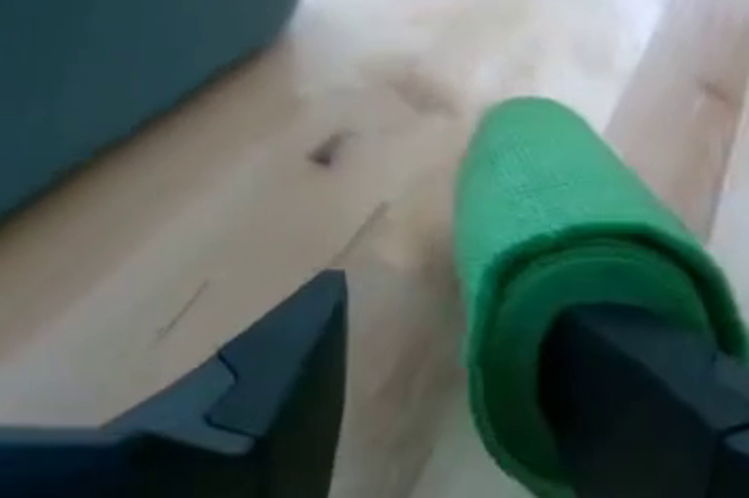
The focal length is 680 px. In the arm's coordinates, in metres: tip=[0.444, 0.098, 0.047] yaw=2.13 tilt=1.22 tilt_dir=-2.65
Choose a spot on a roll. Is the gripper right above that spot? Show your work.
Roll: at (577, 251)
Spot straight below the gripper: (374, 462)
Gap right in the picture ≈ 0.015 m
Gap up in the picture ≈ -0.007 m, after correcting for the viewing angle (in raw pixels, the point is above the landing spot)
Picture right, in the arm's axes = (cos(yaw), sin(yaw)) = (cos(2.13), sin(2.13)) = (-0.531, 0.848)
Picture up, in the arm's axes = (-sin(yaw), cos(yaw)) = (-0.848, -0.531)
Move = gap right × picture right + gap up × picture up = 0.015 × (-0.531, 0.848) + (-0.007) × (-0.848, -0.531) = (-0.002, 0.016) m
Goal = tip + move = (0.444, 0.098) + (-0.002, 0.016) = (0.442, 0.114) m
Distance to move = √((-0.002)² + 0.016²) = 0.016 m
Lined up (within 0.02 m)? 0.016 < 0.02, so yes
